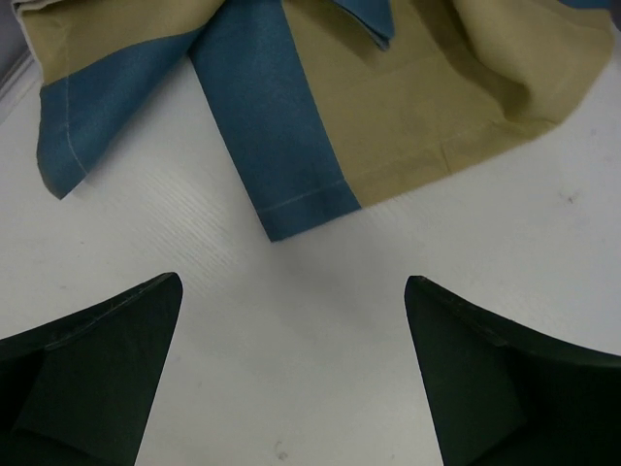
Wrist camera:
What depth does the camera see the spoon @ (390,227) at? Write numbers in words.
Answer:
not in the image
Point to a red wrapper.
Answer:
no red wrapper visible
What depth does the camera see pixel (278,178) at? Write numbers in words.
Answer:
twenty-three centimetres
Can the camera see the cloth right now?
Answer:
yes
